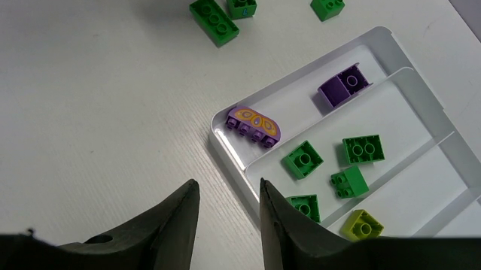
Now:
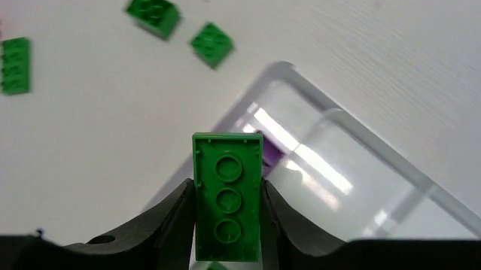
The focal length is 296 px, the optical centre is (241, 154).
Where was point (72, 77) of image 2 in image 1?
out of view
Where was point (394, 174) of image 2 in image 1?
[423, 126]
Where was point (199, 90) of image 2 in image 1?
[308, 31]
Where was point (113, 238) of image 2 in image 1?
on the gripper
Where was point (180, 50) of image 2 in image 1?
[300, 0]
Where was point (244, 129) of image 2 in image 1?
[336, 67]
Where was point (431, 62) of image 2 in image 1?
[451, 71]
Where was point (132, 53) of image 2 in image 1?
out of view
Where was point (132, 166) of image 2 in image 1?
[245, 62]
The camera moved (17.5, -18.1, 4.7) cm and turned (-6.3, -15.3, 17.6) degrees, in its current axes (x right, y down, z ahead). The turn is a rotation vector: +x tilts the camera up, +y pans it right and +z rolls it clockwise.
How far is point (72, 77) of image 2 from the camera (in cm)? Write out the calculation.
Match in image 1: out of view, so can't triangulate
Depth by eye: about 33.1 cm
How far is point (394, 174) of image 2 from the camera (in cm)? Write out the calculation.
Match in image 1: (423, 126)
Lens distortion: small
Corrected for the turn = (423, 126) rotated by (6.3, 15.3, -17.6) degrees = (535, -1)
Disparity in y = -1 - 174 = -175 px
Pixels from centre = -1 - 154 = -155 px
Depth = (focal length * move down - pixels from centre * move ahead) / disparity = (296 * (-18.1) - (-155) * 4.7) / (-175) = (-5357.6 - (-728.5)) / (-175) = -4629.1 / (-175) = 26.5 cm
